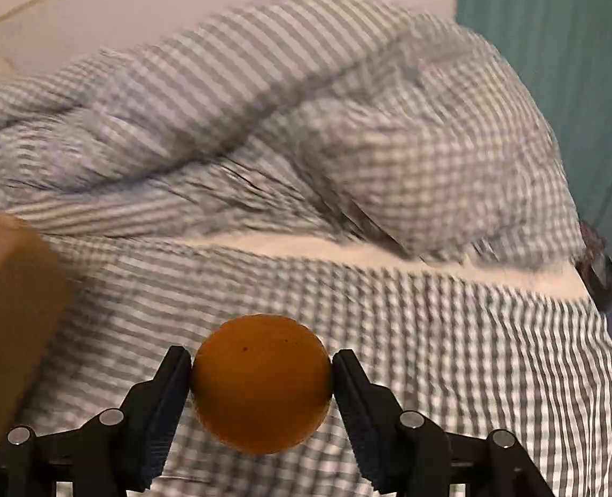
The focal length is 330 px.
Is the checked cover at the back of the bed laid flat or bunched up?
It is bunched up in a rumpled heap.
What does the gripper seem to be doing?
It seems to be picking up or carrying an orange over a bed.
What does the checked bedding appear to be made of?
Woven fabric
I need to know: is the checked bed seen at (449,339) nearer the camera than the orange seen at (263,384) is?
No
